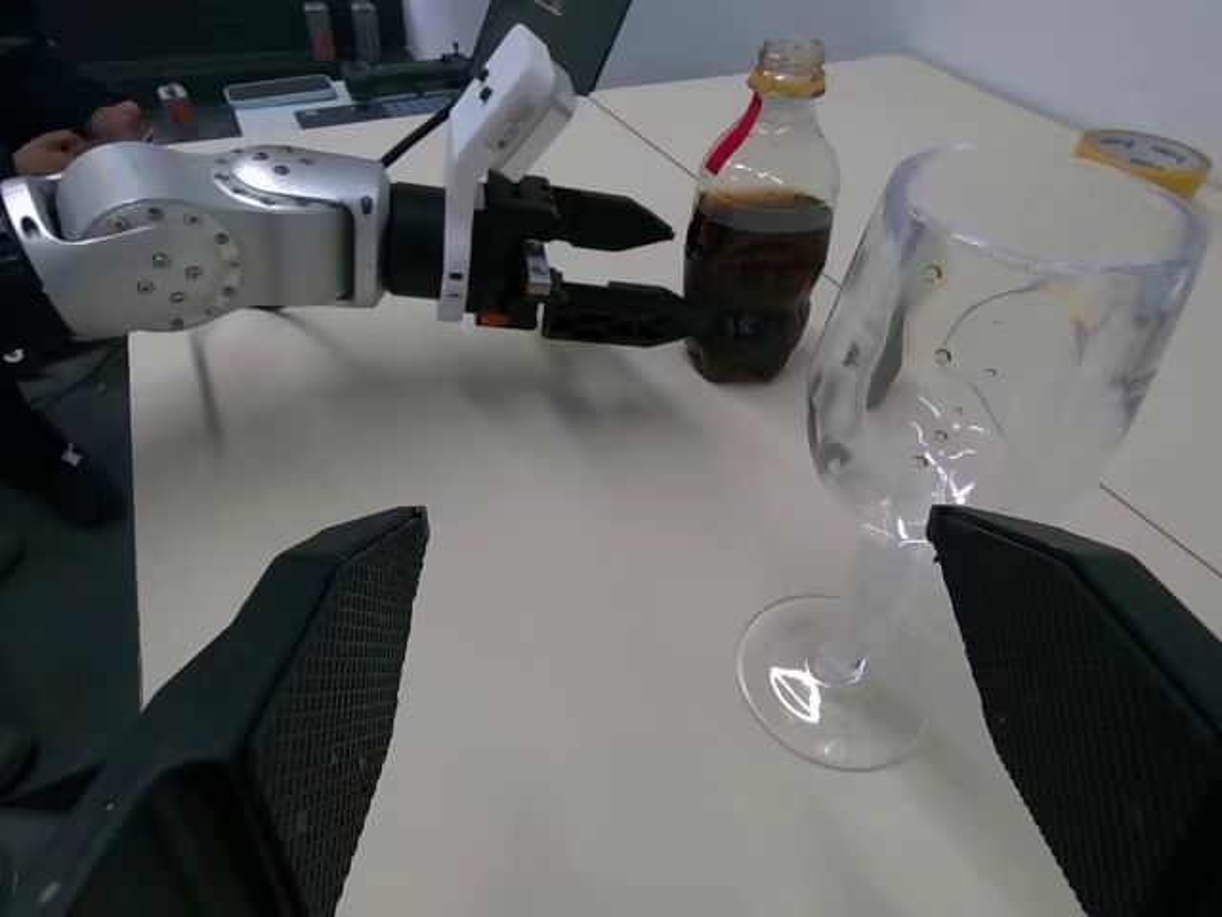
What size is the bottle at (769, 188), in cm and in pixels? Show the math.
Real span ≈ 15.4 cm
Edges: (727, 378), (802, 40)
Span in pixels = √((802 − 727)² + (378 − 40)²) = 346 px
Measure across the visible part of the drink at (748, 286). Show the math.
Real span ≈ 5.9 cm
Edges: (685, 282), (811, 290)
Span in pixels = √((811 − 685)² + (290 − 282)²) = 126 px
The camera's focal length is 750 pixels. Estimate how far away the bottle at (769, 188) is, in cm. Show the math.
Depth = focal length × real span / span in pixels = 750 × 15.4 / 346 = 33.4 cm
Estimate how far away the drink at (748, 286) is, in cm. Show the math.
Depth = focal length × real span / span in pixels = 750 × 5.9 / 126 = 35.1 cm
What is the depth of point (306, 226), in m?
0.293
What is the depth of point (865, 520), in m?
0.181
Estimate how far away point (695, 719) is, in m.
0.258
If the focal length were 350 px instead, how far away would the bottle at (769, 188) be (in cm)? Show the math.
Depth = focal length × real span / span in pixels = 350 × 15.4 / 346 = 15.6 cm
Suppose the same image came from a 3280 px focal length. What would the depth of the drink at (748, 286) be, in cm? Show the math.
Depth = focal length × real span / span in pixels = 3280 × 5.9 / 126 = 153.6 cm
